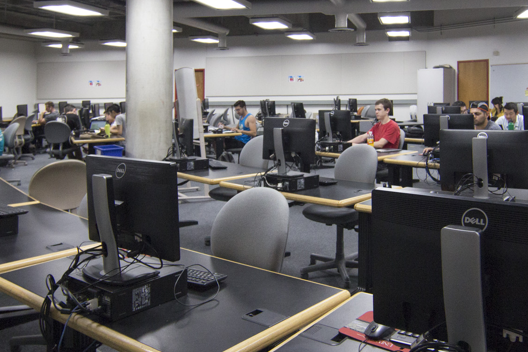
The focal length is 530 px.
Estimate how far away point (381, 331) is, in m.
1.490
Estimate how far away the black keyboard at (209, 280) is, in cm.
190.1
